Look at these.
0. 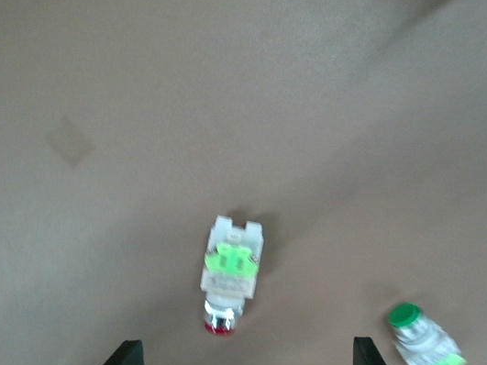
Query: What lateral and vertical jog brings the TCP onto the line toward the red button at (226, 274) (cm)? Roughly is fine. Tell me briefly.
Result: Needs 2 cm left and 1 cm up to point at the red button at (226, 274).
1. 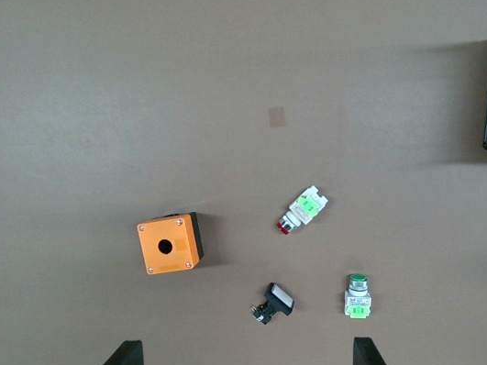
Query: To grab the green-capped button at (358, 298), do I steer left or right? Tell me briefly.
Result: The green-capped button at (358, 298)? right.
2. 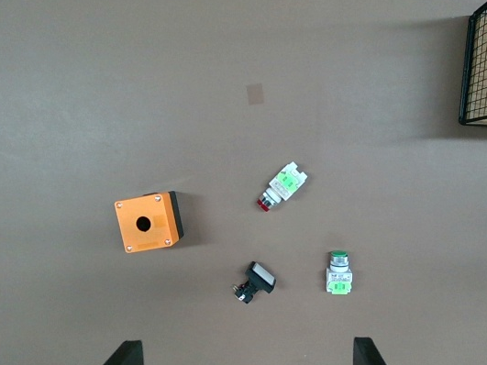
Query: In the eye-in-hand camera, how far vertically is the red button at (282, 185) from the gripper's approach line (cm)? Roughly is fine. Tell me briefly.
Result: The red button at (282, 185) is 7 cm up.
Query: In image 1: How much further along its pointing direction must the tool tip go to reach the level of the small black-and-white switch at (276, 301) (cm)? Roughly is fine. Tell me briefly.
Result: Close to 38 cm.
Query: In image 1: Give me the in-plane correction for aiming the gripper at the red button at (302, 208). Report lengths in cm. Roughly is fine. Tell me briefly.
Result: Move 5 cm right and 4 cm up.
